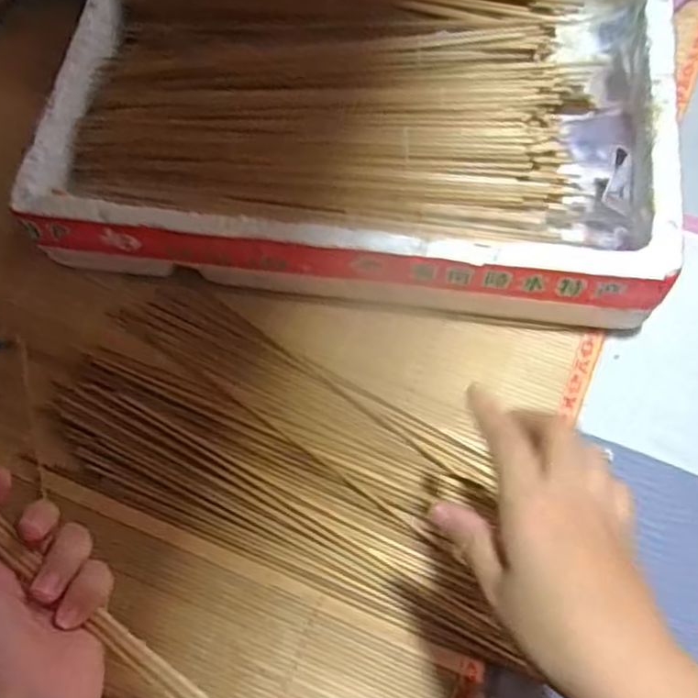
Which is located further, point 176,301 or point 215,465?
point 176,301

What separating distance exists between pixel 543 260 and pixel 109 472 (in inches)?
13.27

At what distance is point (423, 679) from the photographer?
454mm

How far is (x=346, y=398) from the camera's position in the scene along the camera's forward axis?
0.53m

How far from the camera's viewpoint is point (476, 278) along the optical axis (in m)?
0.50

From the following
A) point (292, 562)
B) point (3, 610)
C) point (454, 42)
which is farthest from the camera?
point (454, 42)

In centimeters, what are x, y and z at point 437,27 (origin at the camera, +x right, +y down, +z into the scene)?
(7.0, -25.6, 59.5)

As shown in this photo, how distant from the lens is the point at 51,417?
50.7 centimetres

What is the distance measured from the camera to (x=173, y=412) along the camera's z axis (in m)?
0.52

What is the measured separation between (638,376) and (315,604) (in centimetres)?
28.5

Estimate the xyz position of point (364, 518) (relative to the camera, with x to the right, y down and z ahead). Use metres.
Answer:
(0.011, 0.117, 0.484)

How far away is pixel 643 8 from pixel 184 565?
55.8 cm

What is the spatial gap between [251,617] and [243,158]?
0.33 m

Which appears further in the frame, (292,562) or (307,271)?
(307,271)

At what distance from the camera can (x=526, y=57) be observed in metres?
0.58

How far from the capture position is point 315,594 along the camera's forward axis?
1.534 ft

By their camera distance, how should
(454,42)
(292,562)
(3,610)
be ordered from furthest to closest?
(454,42)
(292,562)
(3,610)

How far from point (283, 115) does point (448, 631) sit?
396 mm

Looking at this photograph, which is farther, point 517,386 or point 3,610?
point 517,386

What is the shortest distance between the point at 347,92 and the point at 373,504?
31.6cm

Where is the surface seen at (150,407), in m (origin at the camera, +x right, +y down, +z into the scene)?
(-0.146, 0.044, 0.519)

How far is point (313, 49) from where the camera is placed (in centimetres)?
58.6

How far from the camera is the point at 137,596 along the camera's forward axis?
476 mm
